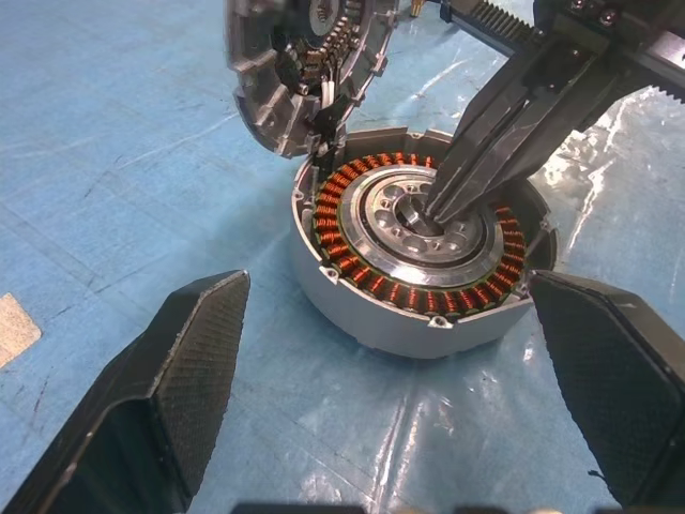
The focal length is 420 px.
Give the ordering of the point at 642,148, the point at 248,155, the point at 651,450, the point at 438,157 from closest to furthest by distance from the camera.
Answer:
the point at 651,450 < the point at 438,157 < the point at 248,155 < the point at 642,148

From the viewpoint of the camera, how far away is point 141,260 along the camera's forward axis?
15.8 cm

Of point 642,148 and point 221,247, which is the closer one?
point 221,247

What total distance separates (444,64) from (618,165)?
121 millimetres

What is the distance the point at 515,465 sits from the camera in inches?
4.76

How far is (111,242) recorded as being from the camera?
0.162 metres

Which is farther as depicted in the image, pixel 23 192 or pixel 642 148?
pixel 642 148

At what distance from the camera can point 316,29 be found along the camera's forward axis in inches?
4.63

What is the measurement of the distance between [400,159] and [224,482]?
4.72 inches

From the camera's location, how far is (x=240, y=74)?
100 mm

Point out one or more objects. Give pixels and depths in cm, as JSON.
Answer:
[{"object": "silver hub", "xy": [412, 218], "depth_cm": 13.7}]

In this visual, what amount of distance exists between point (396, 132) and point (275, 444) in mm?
114

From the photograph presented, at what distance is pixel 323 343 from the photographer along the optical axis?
0.141 m

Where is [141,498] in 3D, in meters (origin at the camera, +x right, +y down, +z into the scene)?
(-0.030, 0.036, 0.062)

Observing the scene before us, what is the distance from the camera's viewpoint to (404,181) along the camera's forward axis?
0.147 meters

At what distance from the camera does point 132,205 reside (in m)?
0.175

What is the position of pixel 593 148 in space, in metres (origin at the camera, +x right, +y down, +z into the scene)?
(0.133, -0.059, 0.226)
